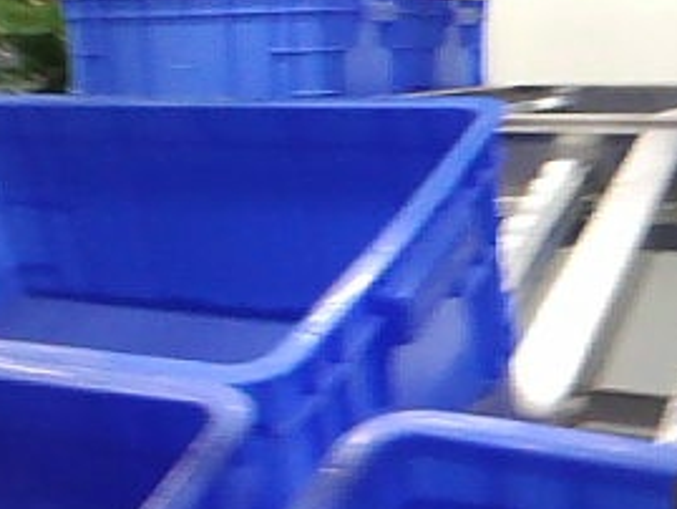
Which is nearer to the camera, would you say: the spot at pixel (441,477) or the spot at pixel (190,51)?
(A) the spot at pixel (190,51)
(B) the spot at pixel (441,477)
(B)
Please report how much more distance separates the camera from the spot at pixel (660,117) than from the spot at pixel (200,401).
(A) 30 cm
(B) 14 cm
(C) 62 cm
(C)
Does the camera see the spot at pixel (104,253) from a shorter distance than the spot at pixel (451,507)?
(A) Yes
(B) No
(B)
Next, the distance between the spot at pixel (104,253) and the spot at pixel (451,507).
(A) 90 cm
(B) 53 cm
(B)
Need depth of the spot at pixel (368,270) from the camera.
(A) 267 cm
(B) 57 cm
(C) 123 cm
(B)
